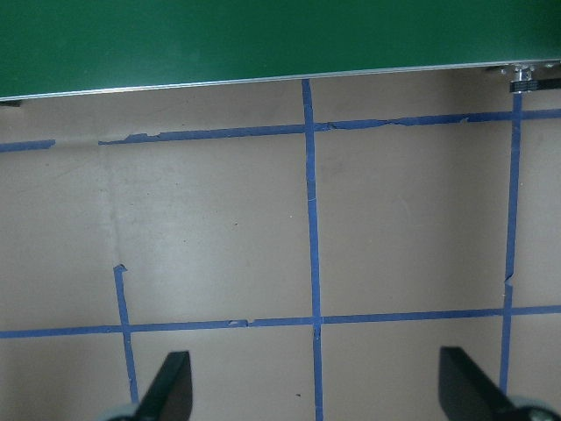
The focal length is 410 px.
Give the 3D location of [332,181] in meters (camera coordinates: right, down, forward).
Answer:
(0.058, -0.033, 0.483)

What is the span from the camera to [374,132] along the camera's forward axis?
1.547 feet

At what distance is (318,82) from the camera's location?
46.3 centimetres

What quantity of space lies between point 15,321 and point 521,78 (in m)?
0.668

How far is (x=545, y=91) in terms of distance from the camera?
1.507 ft

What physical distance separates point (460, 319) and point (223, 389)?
12.56 inches

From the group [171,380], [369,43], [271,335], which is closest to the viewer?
[171,380]

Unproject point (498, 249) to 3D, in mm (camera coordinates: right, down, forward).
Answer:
(261, 48, 494)

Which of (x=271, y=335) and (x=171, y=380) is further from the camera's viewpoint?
(x=271, y=335)

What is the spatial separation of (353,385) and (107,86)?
18.08 inches

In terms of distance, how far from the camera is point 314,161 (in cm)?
47.9

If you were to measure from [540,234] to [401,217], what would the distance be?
0.560 feet

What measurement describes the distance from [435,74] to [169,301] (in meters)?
0.419

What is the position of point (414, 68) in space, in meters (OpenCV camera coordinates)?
(0.125, -0.135, 0.388)

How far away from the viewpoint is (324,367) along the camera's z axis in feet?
1.728

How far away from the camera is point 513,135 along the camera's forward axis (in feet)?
1.538

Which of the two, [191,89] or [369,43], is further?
[191,89]

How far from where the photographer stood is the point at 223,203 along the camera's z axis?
49.1cm

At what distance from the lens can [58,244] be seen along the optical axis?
504mm

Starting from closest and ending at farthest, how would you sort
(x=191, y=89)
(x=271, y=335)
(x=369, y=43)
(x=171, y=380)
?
(x=171, y=380) < (x=369, y=43) < (x=191, y=89) < (x=271, y=335)

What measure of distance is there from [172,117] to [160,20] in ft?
0.370

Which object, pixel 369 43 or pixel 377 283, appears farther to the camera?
pixel 377 283

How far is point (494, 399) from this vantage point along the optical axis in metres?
0.111
